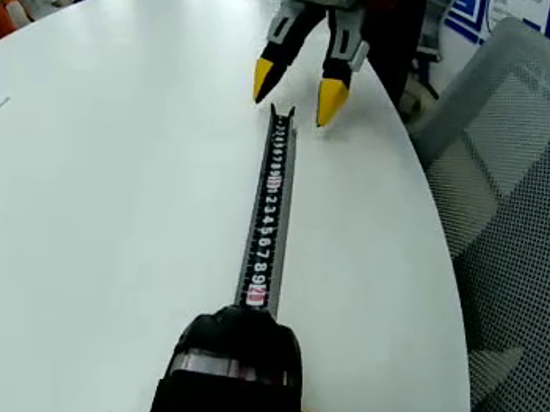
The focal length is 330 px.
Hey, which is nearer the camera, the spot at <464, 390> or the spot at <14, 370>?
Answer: Closer: the spot at <14, 370>
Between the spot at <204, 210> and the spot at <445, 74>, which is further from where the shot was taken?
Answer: The spot at <445, 74>.
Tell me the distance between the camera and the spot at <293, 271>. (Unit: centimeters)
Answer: Approximately 21.4cm.
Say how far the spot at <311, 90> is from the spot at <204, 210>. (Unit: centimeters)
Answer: Close to 24.8cm.
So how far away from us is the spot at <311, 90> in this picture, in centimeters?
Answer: I'd estimate 41.1cm.
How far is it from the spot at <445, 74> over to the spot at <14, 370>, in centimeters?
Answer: roughly 273.5cm
